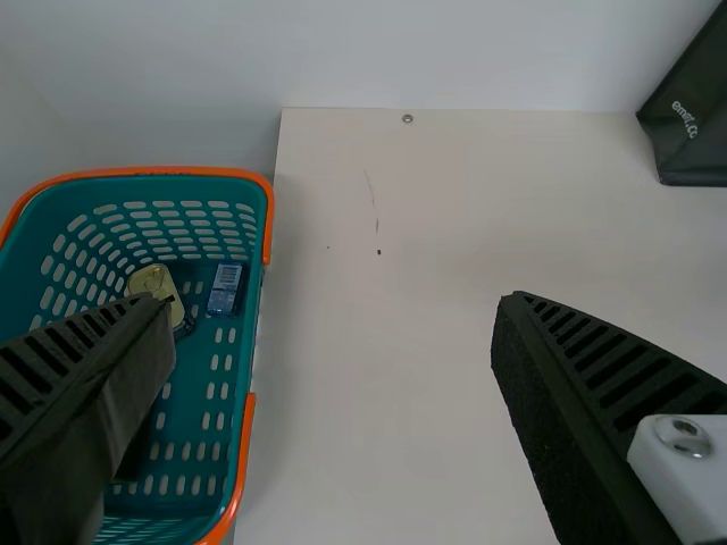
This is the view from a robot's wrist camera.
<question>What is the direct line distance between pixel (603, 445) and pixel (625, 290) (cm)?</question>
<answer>48.1 cm</answer>
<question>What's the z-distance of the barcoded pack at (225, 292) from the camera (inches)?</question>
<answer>23.9 in</answer>
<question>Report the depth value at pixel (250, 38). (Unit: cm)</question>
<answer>51.7 cm</answer>
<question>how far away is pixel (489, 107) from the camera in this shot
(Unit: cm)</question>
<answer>60.3 cm</answer>
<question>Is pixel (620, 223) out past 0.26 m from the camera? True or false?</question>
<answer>true</answer>
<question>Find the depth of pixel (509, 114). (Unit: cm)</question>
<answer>60.2 cm</answer>
